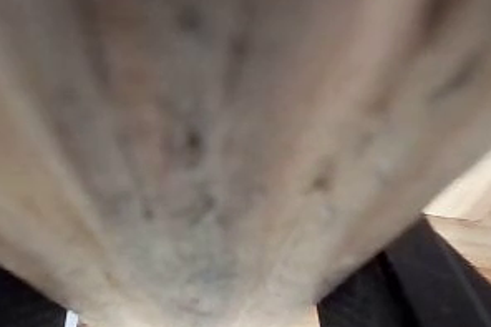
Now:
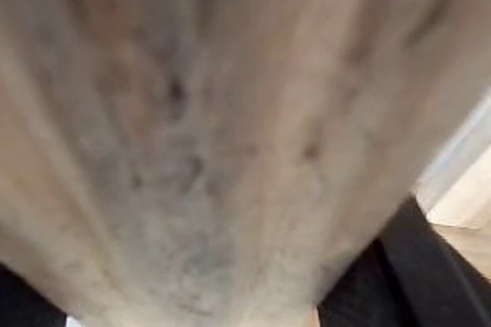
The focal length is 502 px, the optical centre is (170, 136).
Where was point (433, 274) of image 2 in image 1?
on the gripper
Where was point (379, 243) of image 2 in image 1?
on the gripper
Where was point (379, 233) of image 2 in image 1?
on the gripper
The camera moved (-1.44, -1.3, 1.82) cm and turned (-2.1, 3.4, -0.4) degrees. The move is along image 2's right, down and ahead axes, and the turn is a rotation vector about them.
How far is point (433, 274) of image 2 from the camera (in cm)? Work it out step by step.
Same point in image 1: it moves with the camera, so can't triangulate
Depth by eye ≈ 6.3 cm
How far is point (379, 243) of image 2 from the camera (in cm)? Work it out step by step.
Same point in image 1: it moves with the camera, so can't triangulate
Depth by eye ≈ 6.7 cm
